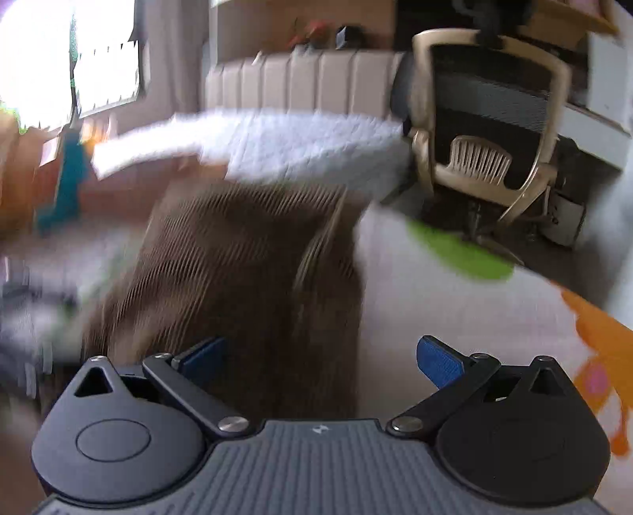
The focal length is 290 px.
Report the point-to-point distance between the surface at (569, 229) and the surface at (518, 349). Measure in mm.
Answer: About 1663 mm, straight-line.
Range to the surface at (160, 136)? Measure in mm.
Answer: Looks like 1054 mm.
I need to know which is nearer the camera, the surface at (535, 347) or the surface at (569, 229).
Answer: Closer: the surface at (535, 347)
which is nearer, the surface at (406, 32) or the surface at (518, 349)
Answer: Looks like the surface at (518, 349).
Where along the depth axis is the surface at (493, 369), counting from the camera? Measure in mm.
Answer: Looks like 77 mm.
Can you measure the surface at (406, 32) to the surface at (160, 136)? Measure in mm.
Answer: Approximately 1367 mm.
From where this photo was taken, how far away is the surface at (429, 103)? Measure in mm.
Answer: It's about 778 mm away.
